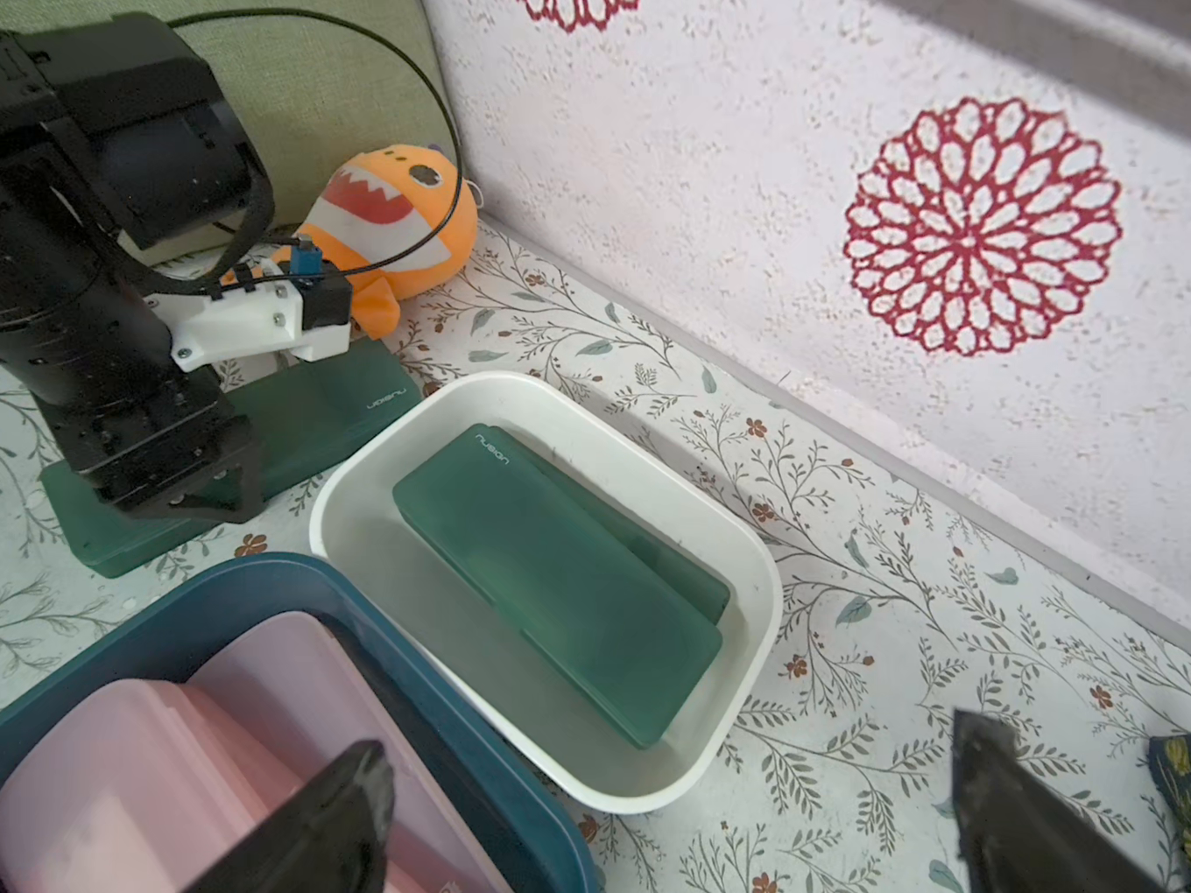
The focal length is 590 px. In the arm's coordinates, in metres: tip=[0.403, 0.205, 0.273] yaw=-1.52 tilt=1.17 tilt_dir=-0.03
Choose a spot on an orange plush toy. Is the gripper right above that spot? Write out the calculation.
Orange plush toy: at (384, 210)
Going straight down, the gripper lands at: (591, 891)
Gap right in the image ~ -0.190 m
Gap up in the image ~ 0.373 m
Image right, in the arm's axes = (cos(yaw), sin(yaw)) = (cos(-1.52), sin(-1.52)) = (0.051, -0.999)
Image up, in the arm's axes = (-sin(yaw), cos(yaw)) = (0.999, 0.051)
Move = gap right * image right + gap up * image up = -0.190 * (0.051, -0.999) + 0.373 * (0.999, 0.051) = (0.363, 0.209) m
Target = tip + move = (0.403, 0.205) + (0.363, 0.209) = (0.766, 0.414) m
Distance to move = sqrt(0.363**2 + 0.209**2) = 0.419 m
Lined up (within 0.02 m)? 0.419 >= 0.02, so no
